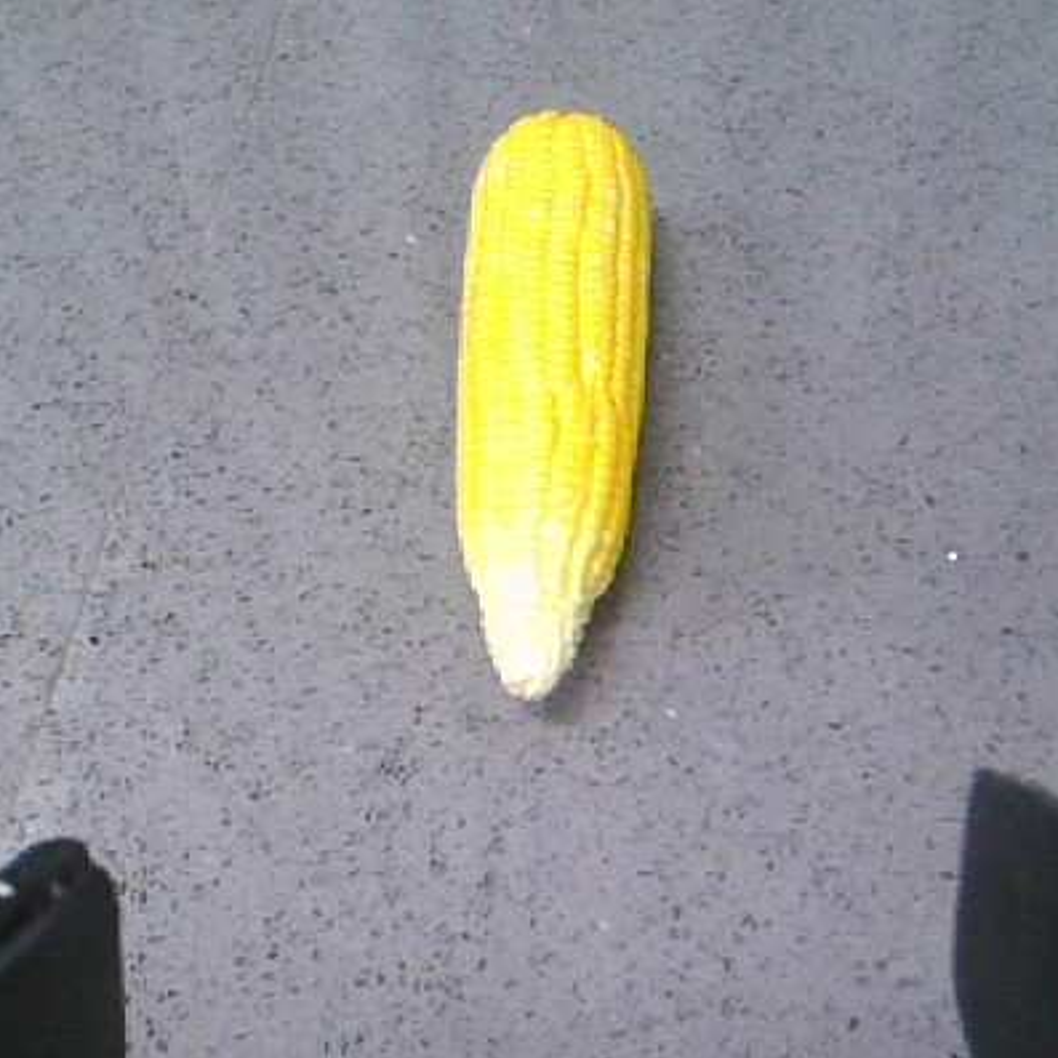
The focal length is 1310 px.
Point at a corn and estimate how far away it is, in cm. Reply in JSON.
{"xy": [558, 259], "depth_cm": 33.9}
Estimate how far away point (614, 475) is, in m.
0.314
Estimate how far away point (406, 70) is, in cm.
46.7
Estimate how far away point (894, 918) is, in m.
0.284
